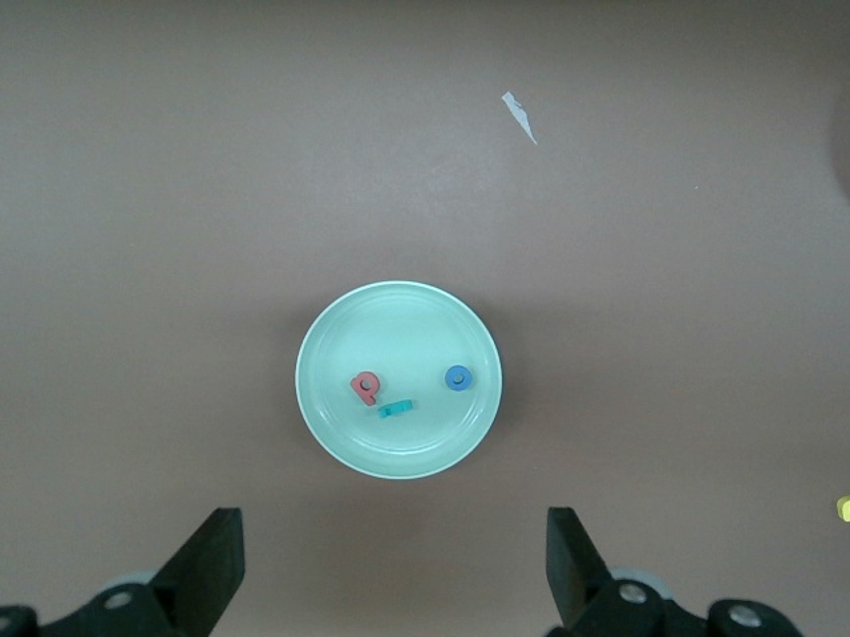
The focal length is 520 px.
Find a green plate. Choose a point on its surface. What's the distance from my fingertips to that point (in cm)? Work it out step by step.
Where the fingertips would meet: pixel (396, 518), depth: about 16.4 cm
Green plate: pixel (400, 331), depth: about 50.7 cm
Ahead = object depth - fingertip depth = 50.7 - 16.4 = 34.3 cm
Right of the fingertips: about -1.8 cm
Down from the fingertips: about -5.6 cm
Total distance = sqrt(ahead^2 + right^2 + down^2) = sqrt(34.3^2 + (-1.8)^2 + (-5.6)^2) = 34.8 cm
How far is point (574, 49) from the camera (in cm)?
46.8
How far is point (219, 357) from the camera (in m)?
0.518
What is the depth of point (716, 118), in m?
0.478
